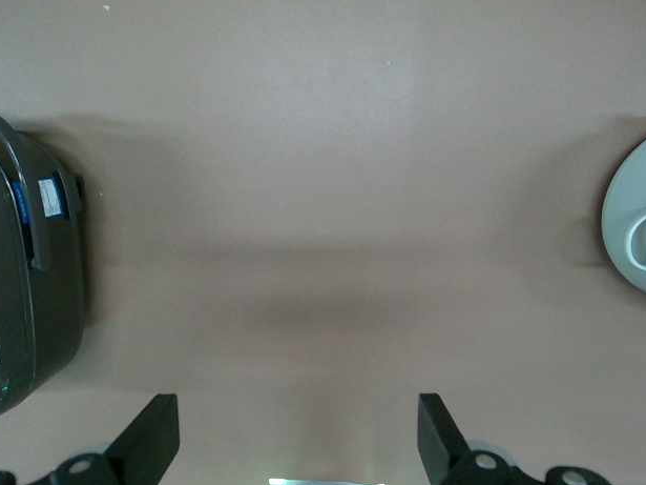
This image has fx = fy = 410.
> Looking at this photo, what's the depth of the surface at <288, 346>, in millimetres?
627 mm.
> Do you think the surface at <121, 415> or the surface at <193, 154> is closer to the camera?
The surface at <193, 154>.
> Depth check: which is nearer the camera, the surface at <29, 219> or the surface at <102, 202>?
The surface at <29, 219>.
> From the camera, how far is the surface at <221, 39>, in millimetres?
539 mm.
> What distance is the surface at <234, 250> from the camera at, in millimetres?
598 mm.
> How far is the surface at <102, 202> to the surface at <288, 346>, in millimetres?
347 mm.
